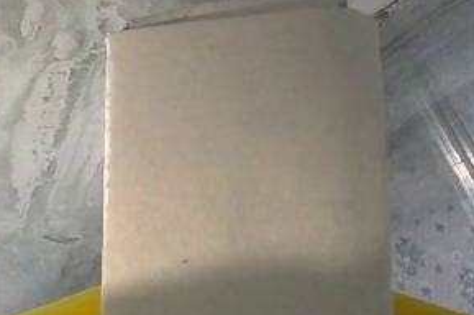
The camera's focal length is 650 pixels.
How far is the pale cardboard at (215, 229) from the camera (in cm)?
6.4
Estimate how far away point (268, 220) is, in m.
0.063
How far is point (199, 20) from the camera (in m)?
0.067
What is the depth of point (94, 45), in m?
0.131
